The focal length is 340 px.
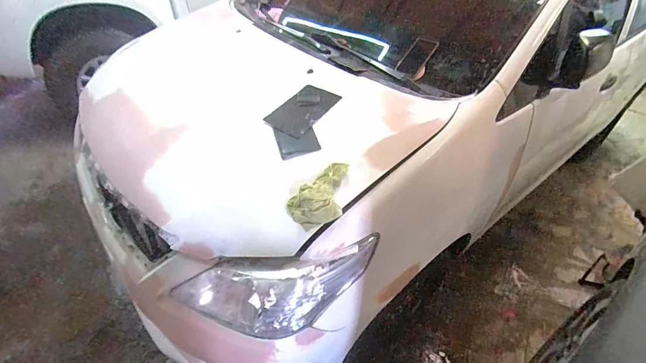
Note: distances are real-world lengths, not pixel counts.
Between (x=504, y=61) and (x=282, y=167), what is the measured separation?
32.27 inches

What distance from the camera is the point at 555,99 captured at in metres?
1.789

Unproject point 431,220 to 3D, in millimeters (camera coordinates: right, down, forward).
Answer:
(344, 123, 1083)

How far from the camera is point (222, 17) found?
172.5 cm

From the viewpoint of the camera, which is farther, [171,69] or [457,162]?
[171,69]

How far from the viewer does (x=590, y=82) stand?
68.18 inches

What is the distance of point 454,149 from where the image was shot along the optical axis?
1059mm

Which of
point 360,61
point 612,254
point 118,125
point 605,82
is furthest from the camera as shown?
point 612,254

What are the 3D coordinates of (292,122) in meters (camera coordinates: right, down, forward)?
(-0.092, -0.177, 1.028)

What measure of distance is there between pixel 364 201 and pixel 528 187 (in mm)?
1435

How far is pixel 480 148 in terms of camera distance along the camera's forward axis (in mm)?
1121

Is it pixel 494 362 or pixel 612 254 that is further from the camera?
pixel 612 254

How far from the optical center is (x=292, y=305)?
87.3cm

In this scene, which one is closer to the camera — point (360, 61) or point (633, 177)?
point (360, 61)

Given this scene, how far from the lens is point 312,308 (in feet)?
2.865

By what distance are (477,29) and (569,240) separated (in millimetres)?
1727

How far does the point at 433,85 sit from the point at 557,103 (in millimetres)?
1088

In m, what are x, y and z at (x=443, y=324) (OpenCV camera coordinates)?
(0.588, 0.696, 1.662)

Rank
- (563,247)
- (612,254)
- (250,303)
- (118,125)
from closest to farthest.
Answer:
(250,303) → (118,125) → (612,254) → (563,247)

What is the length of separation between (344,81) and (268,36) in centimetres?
53.9

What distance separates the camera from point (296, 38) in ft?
4.770

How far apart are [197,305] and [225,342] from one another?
170 millimetres

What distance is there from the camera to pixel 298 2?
1931 mm
